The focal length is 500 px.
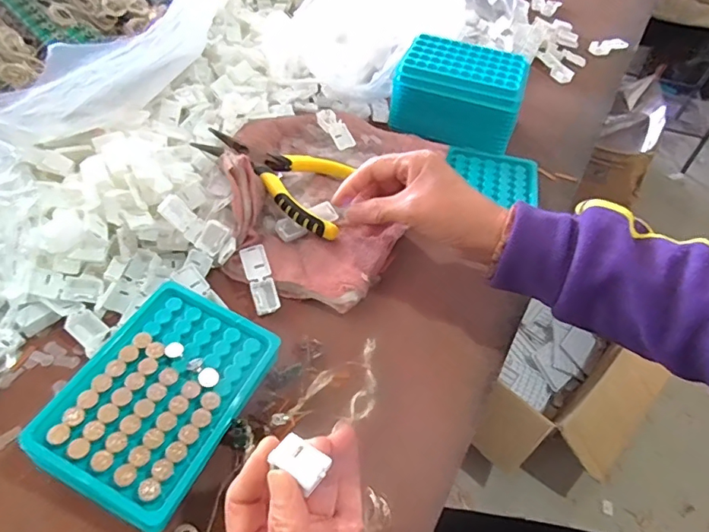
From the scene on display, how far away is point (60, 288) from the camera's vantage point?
1.228ft

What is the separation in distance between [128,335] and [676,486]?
117.8cm

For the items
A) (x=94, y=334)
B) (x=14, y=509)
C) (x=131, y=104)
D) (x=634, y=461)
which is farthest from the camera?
(x=634, y=461)

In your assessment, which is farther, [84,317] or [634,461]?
[634,461]

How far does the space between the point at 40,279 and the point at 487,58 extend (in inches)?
18.47

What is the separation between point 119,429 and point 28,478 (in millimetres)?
80

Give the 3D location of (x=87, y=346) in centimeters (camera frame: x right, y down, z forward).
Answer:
(-19.1, 5.8, 36.1)

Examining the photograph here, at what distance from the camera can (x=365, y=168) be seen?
15.40 inches

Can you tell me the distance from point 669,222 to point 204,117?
1739mm

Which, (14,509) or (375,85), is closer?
(14,509)

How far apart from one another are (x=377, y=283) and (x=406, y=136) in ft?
0.633

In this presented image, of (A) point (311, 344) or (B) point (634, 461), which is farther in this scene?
(B) point (634, 461)

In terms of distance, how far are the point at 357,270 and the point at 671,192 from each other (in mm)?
1757

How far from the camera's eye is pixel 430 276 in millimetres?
429

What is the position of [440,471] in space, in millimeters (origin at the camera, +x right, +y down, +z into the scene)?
(56, 134, 327)

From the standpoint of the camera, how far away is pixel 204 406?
30.9 centimetres

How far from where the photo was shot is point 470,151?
0.540m

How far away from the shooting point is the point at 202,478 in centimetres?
31.6

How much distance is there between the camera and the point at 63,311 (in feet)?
1.213

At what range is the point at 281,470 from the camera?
0.246 metres

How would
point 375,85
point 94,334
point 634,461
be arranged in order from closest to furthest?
point 94,334 < point 375,85 < point 634,461

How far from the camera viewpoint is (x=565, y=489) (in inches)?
40.48

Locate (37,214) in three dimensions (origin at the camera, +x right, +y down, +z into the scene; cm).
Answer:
(-24.7, -4.0, 39.3)
